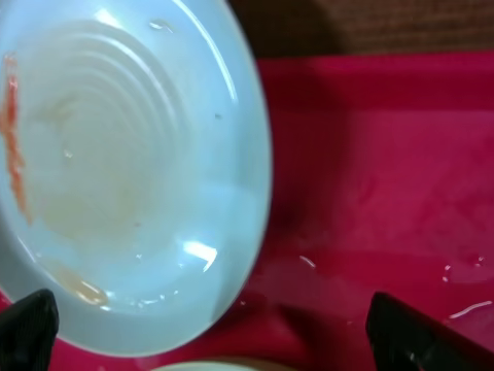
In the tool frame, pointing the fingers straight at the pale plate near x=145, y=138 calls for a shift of 3 centimeters left and 3 centimeters up.
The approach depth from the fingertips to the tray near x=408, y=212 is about 3 centimeters.
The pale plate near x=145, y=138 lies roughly 8 centimeters from the fingertips.
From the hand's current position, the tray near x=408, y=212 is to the right.
